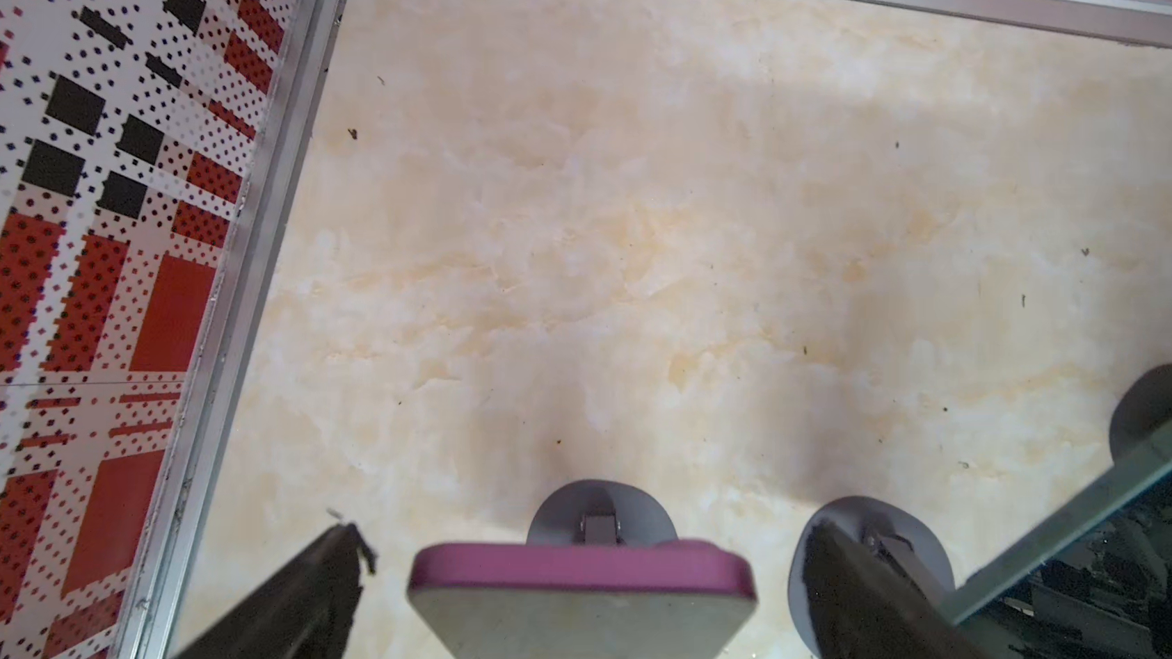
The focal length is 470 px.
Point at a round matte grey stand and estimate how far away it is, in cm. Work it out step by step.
Location: (592, 509)
Edges: (536, 511), (667, 513)
Span in pixels = sqrt((667 - 536)^2 + (513 - 511)^2) = 131 px
Physical span: about 7.1 cm
Distance from the camera = focal length * physical span / span in pixels = 470 * 7.1 / 131 = 25.5 cm
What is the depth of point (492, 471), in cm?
26.0
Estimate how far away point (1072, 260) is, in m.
0.274
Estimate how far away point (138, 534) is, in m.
0.294
